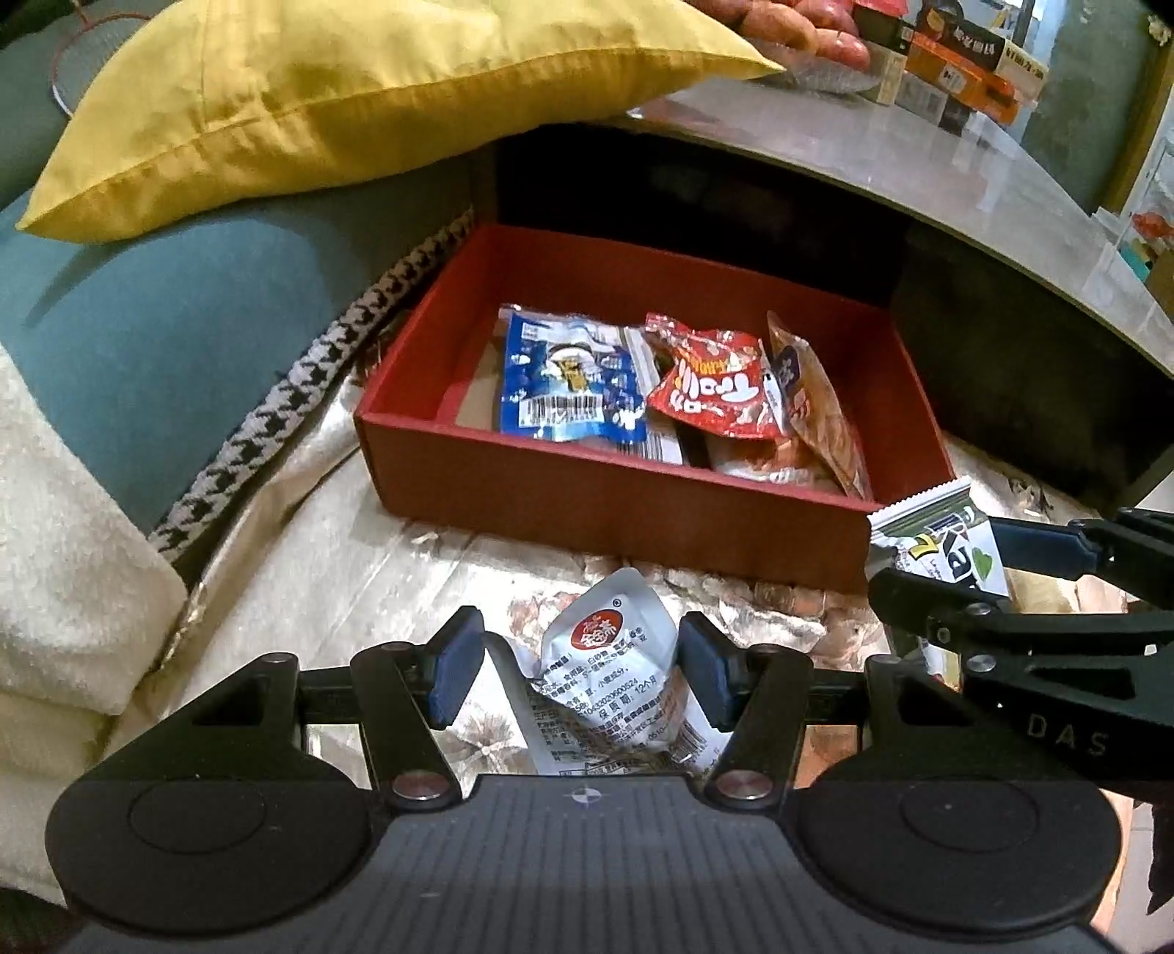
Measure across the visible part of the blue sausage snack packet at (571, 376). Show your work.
Physical span ≈ 7.0 cm
Opposite edges: (503, 373), (638, 380)
Span in pixels = √((638 − 503)² + (380 − 373)²) = 135 px
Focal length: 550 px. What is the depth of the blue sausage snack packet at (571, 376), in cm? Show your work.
Depth = focal length × physical span ÷ span in pixels = 550 × 7.0 ÷ 135 = 28.5 cm
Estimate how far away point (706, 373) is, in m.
0.30
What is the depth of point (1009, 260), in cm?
23.4
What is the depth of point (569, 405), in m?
0.26
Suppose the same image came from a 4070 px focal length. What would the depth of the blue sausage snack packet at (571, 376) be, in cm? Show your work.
Depth = focal length × physical span ÷ span in pixels = 4070 × 7.0 ÷ 135 = 211.0 cm
